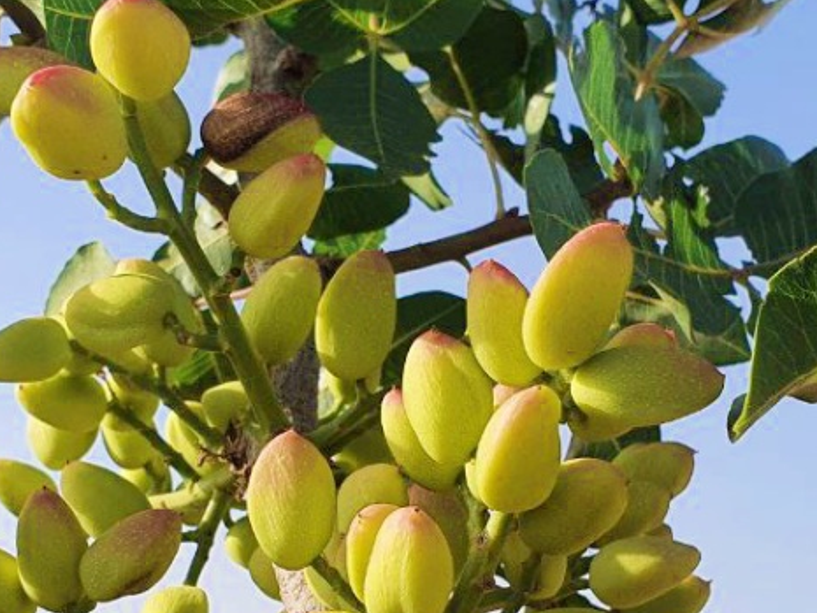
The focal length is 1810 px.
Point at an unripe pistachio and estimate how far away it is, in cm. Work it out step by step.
Position in the image: (578, 297)
Edge pixels: (540, 367), (617, 223)
Apparent size = √((617 − 540)² + (367 − 223)²) = 163 px
Actual size ≈ 2.4 cm
Distance from the camera = focal length × actual size / apparent size = 1810 × 2.4 / 163 = 26.7 cm
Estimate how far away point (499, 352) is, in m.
0.285
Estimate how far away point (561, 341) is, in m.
0.274
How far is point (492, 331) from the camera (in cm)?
28.3
